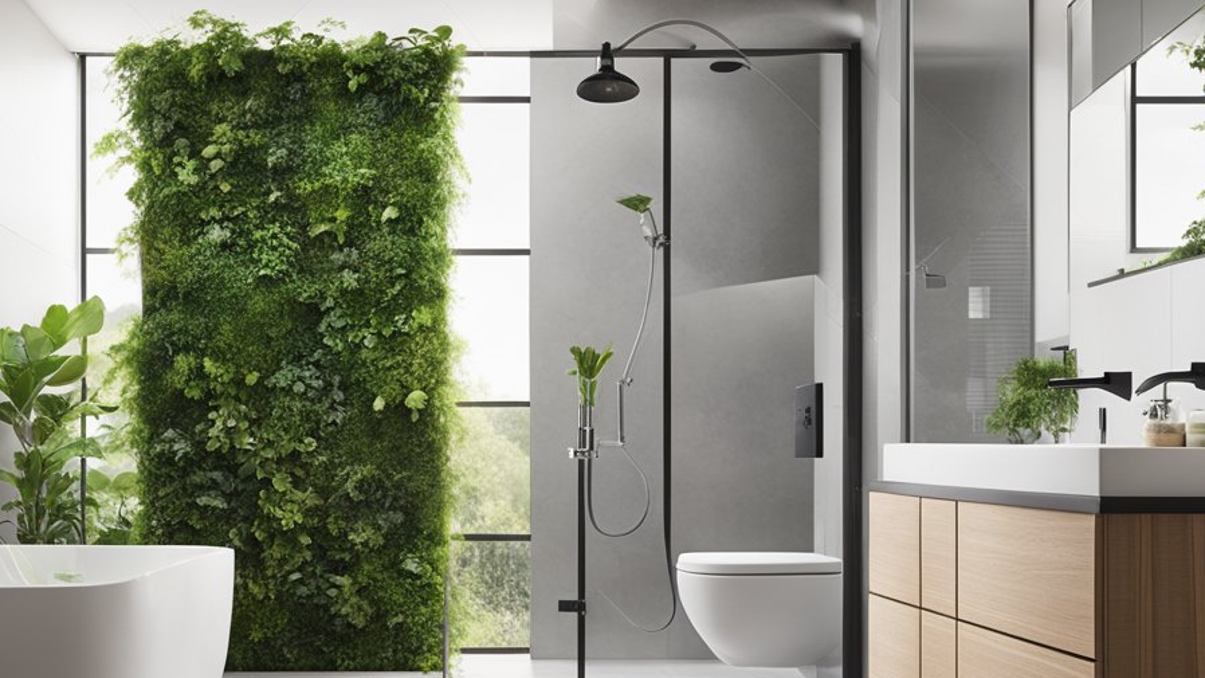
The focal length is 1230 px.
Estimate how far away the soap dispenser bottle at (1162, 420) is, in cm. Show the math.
Endpoints: (1165, 385), (1165, 447)
Real size ≈ 13.0 cm
Apparent size = 447 - 385 = 62 px
Depth = focal length × real size / apparent size = 1230 × 13.0 / 62 = 257.9 cm
